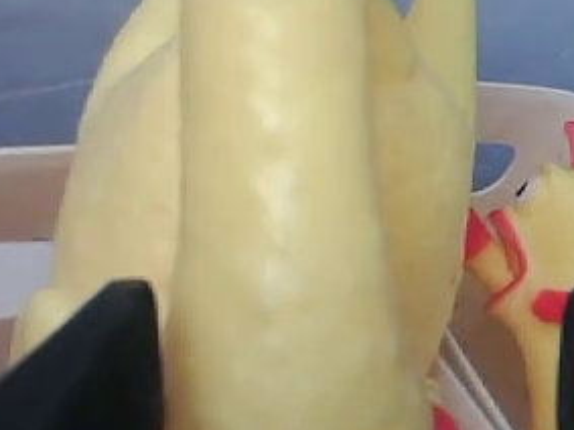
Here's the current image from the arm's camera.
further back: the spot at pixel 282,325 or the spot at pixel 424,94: the spot at pixel 424,94
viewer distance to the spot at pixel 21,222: 23.0 cm
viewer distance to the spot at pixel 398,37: 18.3 cm
